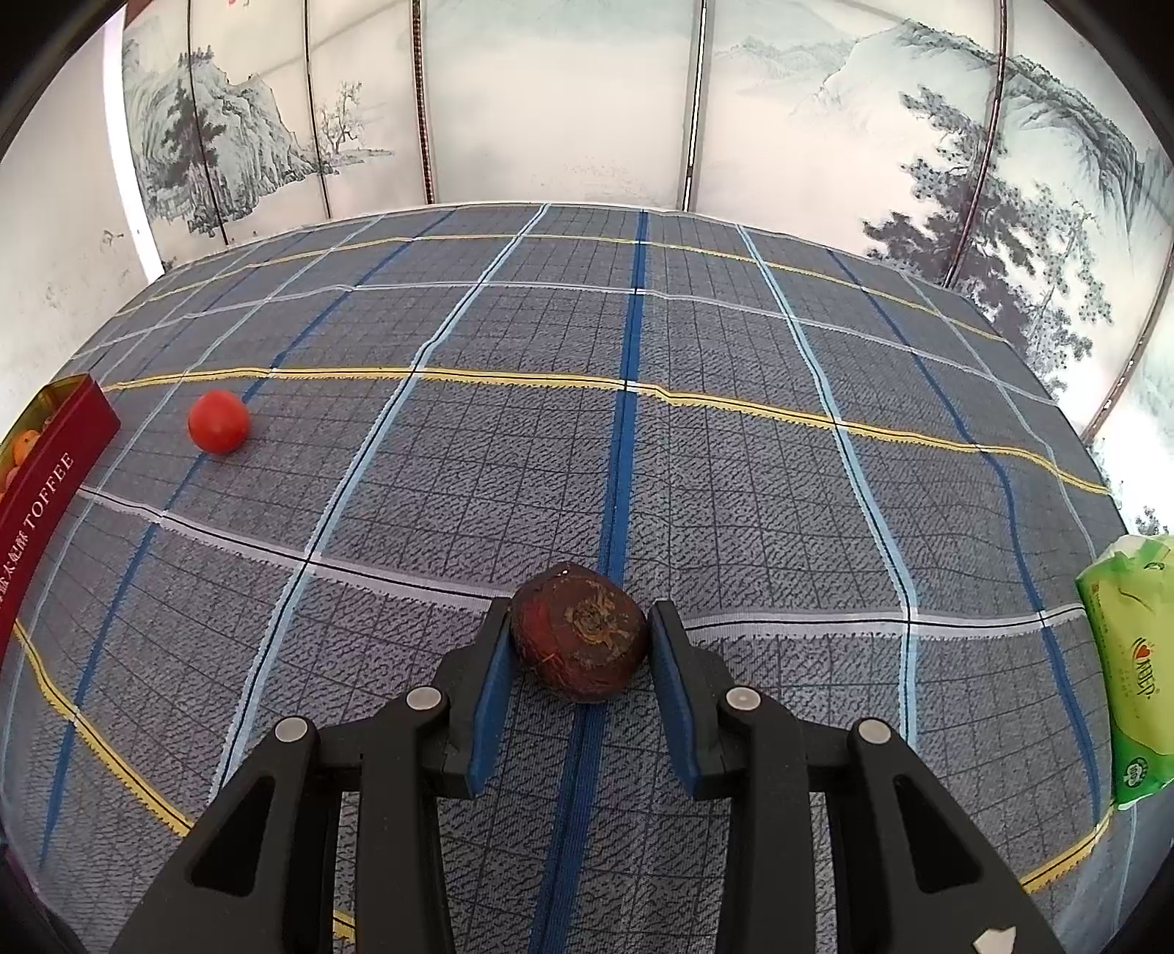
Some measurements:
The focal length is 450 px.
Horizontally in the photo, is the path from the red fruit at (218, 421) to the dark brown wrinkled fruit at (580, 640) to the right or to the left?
right
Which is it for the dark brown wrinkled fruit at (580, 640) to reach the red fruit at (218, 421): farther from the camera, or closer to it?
farther
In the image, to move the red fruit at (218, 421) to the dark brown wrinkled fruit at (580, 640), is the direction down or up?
down
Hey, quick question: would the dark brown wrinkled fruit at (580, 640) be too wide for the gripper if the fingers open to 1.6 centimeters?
yes
